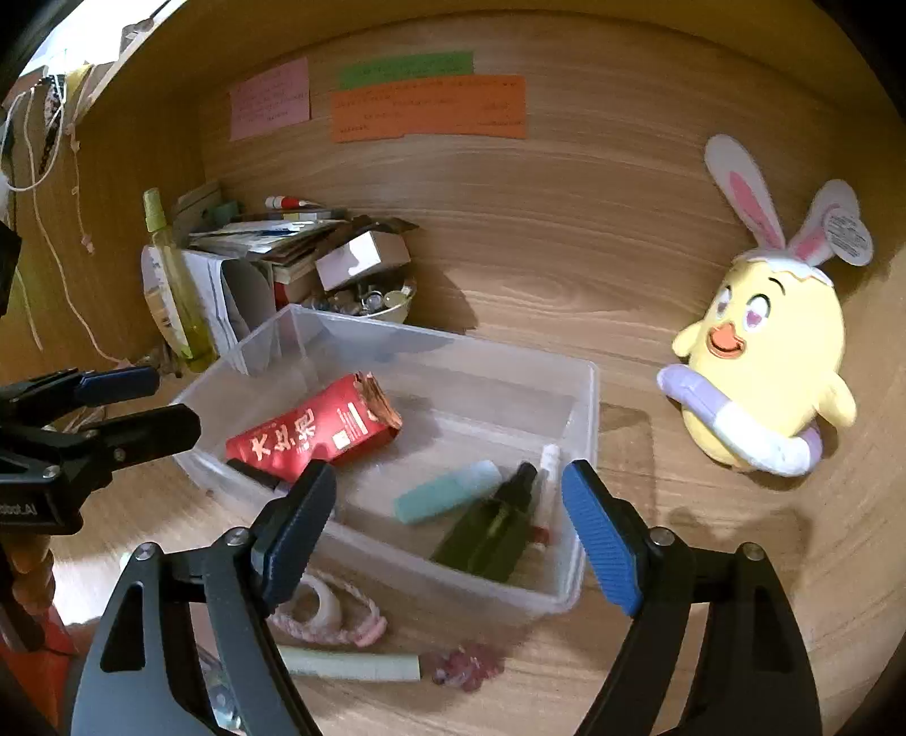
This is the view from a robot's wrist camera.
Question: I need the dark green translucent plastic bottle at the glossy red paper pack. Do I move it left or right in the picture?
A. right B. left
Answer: B. left

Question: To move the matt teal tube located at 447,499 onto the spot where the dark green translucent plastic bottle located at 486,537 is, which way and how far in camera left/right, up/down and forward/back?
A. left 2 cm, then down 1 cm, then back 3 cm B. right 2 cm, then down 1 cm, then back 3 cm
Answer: B. right 2 cm, then down 1 cm, then back 3 cm

